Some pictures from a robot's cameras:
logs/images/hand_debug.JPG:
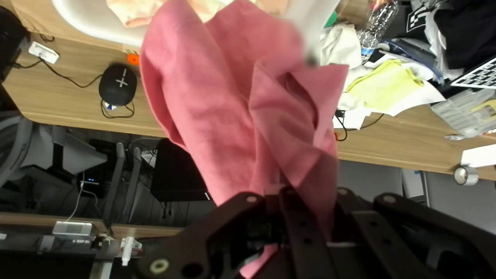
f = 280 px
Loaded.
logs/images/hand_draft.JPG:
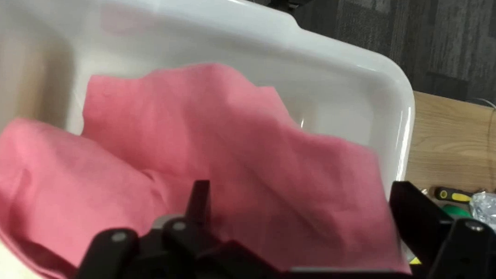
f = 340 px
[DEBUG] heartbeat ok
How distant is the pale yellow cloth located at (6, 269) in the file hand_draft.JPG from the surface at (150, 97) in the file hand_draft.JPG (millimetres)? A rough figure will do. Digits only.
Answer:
125
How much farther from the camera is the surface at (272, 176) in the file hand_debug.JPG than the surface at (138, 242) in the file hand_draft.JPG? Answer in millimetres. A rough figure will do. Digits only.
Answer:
35
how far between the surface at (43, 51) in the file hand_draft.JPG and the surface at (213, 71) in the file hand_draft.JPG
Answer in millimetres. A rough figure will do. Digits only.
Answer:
149
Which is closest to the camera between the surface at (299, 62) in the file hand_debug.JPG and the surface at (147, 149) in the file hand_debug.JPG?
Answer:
surface at (299, 62) in the file hand_debug.JPG
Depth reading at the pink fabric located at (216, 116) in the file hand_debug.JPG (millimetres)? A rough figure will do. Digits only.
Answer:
165
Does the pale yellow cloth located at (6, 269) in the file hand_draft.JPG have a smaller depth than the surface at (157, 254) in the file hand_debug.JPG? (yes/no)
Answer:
No.
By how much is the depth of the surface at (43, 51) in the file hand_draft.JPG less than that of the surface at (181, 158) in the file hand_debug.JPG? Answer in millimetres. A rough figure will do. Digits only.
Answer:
2201
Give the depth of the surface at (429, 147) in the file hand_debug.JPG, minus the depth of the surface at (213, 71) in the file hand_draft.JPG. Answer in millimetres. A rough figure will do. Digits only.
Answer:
1084
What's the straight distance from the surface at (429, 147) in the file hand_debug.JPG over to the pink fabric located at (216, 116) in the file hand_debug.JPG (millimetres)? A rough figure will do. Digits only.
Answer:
1330
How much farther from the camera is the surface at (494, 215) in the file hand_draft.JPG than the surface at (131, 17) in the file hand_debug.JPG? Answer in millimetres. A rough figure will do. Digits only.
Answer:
339
